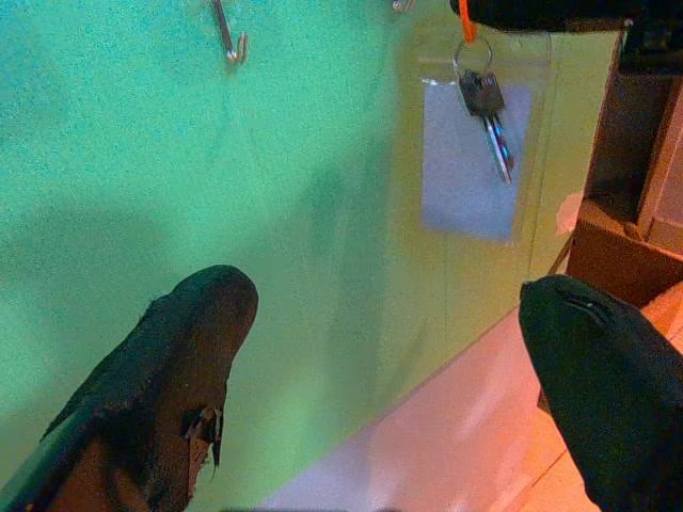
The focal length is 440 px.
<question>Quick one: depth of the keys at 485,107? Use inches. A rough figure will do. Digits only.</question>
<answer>8</answer>
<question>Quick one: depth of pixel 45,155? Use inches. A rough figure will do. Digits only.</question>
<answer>5</answer>
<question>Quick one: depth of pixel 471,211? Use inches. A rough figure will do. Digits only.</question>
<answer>10</answer>
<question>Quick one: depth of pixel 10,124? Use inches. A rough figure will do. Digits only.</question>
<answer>5</answer>
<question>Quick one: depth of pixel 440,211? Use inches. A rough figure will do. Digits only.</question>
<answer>10</answer>
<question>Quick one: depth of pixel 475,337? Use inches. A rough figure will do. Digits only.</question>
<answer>15</answer>
